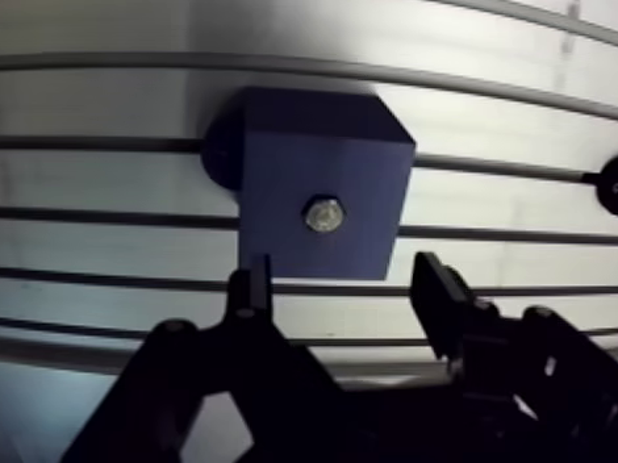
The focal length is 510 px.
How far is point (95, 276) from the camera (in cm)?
33.8
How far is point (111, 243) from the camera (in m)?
0.32
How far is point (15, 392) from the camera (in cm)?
37.8
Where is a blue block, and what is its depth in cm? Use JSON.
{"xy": [279, 166], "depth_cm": 21.5}
